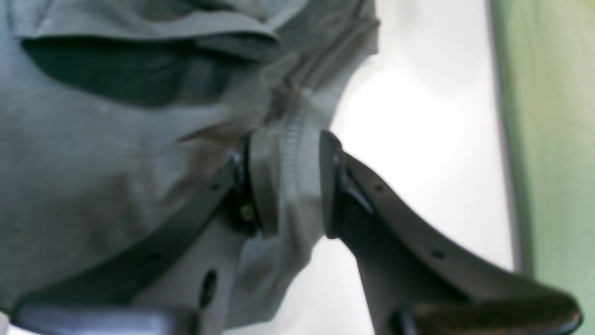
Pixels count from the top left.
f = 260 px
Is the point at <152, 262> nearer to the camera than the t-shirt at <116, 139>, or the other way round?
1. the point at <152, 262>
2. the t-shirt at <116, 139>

1. the point at <152, 262>

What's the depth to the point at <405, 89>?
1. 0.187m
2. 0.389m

1. 0.187m

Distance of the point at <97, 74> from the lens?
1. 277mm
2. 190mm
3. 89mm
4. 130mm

4. 130mm

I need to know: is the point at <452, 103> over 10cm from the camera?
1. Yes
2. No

1. Yes

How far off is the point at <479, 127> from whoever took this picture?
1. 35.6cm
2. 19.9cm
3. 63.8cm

2. 19.9cm

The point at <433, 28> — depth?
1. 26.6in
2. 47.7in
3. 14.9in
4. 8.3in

4. 8.3in

